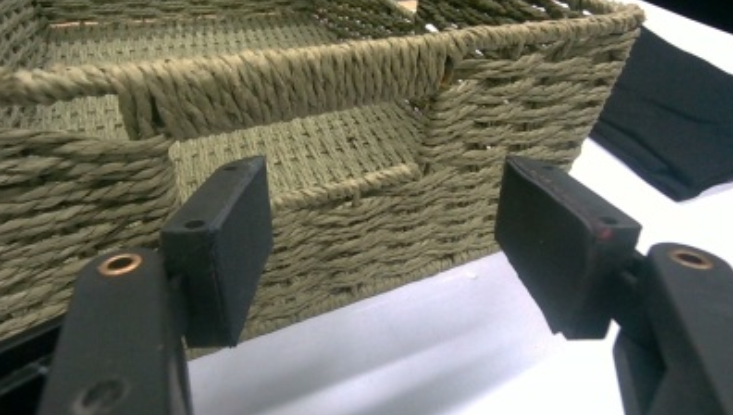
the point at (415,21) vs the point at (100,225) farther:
point at (415,21)
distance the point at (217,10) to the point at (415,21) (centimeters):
25
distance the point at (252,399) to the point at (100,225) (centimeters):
9
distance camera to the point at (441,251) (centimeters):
19
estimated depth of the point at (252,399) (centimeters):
15
